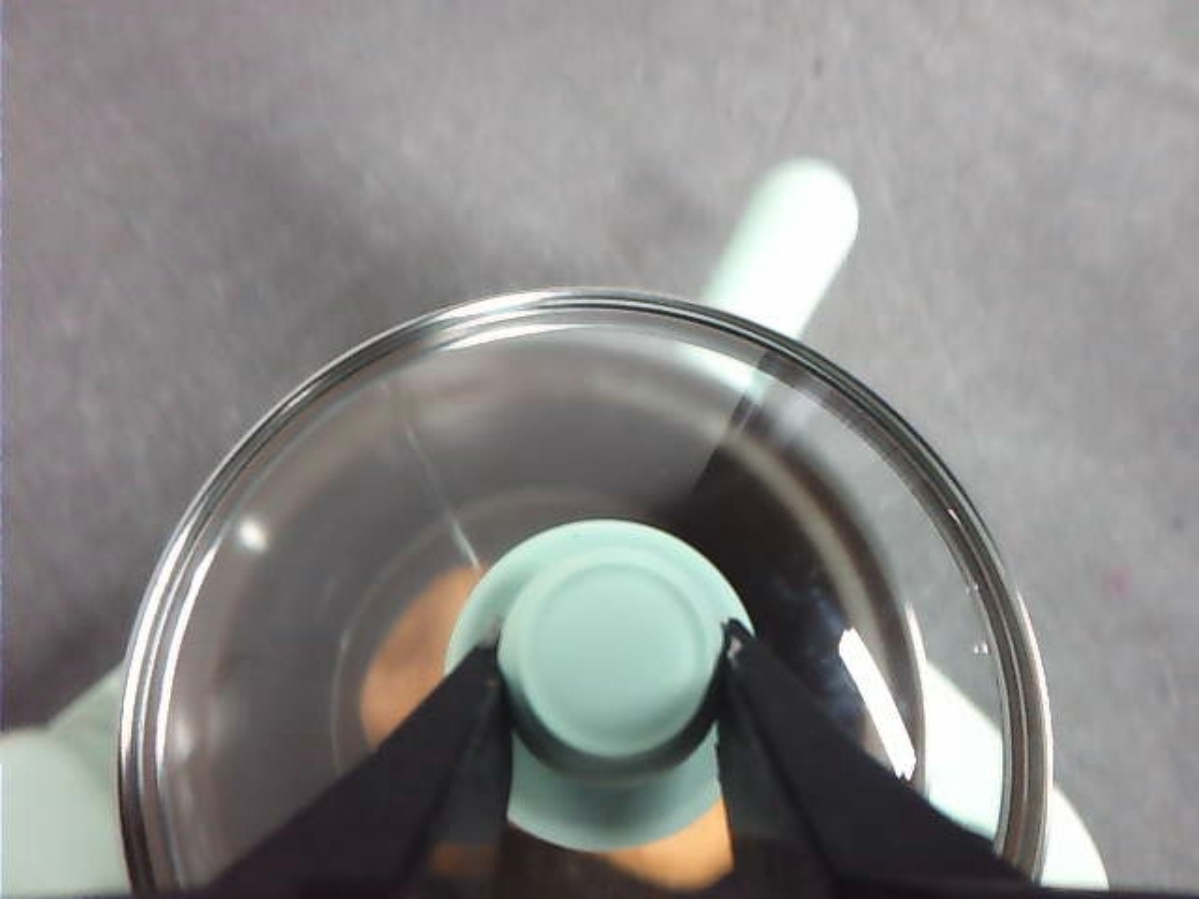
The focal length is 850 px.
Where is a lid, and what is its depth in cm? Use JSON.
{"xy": [493, 422], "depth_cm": 17.9}
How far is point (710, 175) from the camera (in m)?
0.379
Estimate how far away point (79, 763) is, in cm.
21.9
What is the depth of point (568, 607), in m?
0.109
